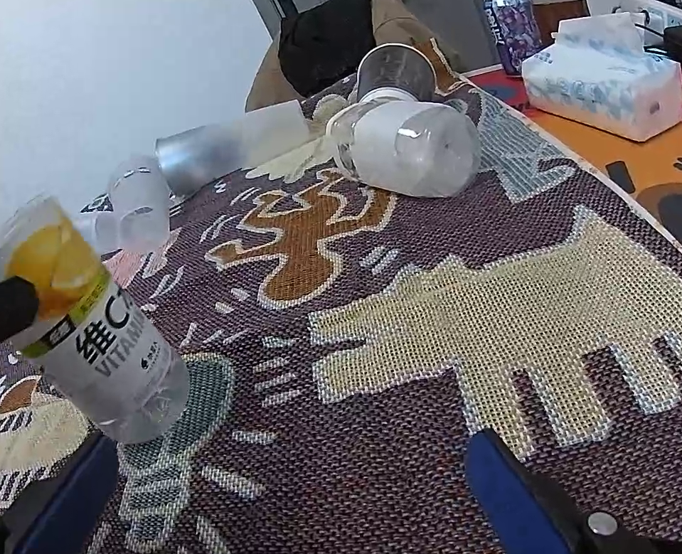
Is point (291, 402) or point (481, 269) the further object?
point (481, 269)

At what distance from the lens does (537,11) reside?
42.2 cm

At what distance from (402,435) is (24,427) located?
284 millimetres

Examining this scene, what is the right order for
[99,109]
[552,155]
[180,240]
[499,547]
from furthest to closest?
[99,109]
[180,240]
[552,155]
[499,547]

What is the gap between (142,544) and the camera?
0.154 m

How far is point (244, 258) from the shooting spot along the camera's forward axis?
1.054 feet

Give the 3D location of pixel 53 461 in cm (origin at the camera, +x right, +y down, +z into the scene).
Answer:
(-18.0, 11.6, 21.5)

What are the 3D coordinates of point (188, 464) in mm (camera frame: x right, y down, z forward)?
(-71, 90, 186)

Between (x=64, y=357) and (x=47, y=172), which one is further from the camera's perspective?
(x=47, y=172)

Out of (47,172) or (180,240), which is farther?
(47,172)

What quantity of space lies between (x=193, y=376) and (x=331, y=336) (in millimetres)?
84

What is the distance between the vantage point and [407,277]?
238 mm

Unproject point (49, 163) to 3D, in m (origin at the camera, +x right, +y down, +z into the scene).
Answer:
(-1.404, -0.588, 1.746)

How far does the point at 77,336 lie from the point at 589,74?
1.300ft

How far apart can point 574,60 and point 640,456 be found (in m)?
0.332

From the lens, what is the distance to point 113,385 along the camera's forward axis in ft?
0.582

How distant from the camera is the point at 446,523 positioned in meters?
0.127

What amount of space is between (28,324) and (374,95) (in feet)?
1.031

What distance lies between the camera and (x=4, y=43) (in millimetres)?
1361

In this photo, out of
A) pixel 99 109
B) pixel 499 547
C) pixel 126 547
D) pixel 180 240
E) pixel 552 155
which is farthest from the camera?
pixel 99 109

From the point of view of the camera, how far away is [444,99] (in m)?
0.464

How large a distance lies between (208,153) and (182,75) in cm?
141.0

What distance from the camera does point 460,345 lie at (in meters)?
0.187
